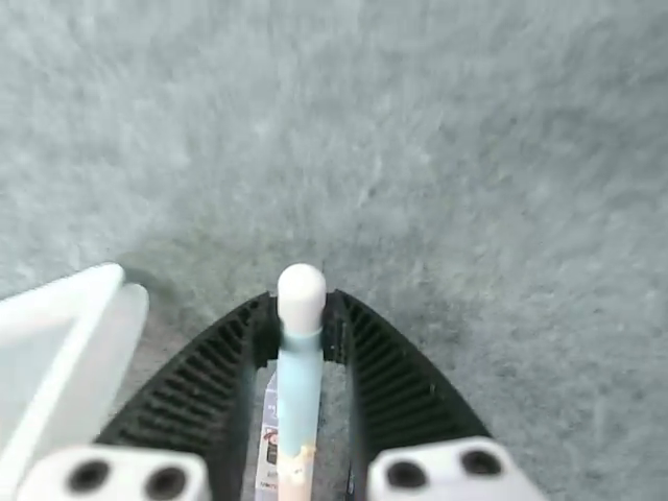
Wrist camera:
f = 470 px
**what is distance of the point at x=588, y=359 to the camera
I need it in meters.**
0.186 m

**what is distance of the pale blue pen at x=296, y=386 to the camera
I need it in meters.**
0.137 m

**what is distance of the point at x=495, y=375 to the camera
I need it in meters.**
0.193 m

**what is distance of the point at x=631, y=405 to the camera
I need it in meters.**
0.189 m

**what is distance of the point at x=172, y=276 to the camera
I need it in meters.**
0.199 m

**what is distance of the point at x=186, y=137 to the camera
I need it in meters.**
0.183 m

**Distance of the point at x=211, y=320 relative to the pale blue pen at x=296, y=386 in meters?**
0.079 m

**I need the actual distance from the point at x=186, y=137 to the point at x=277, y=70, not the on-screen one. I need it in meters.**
0.043 m

